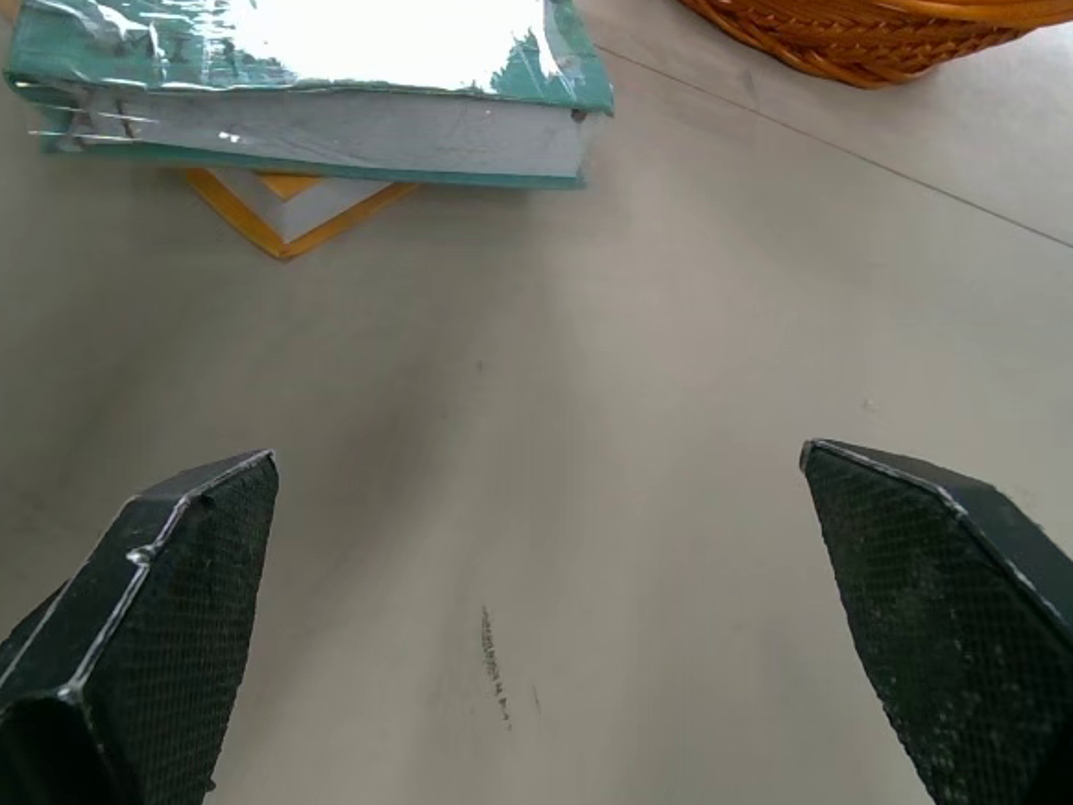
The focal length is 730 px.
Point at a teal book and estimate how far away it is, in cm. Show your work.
Location: (309, 50)
Edges: (8, 67), (602, 67)
Apparent span = 602 - 8 = 594 px
True span ~ 15.7 cm
Depth = focal length * true span / apparent span = 730 * 15.7 / 594 = 19.3 cm
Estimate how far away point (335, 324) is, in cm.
20.7
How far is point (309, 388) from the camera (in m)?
0.193
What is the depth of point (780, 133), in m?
0.307
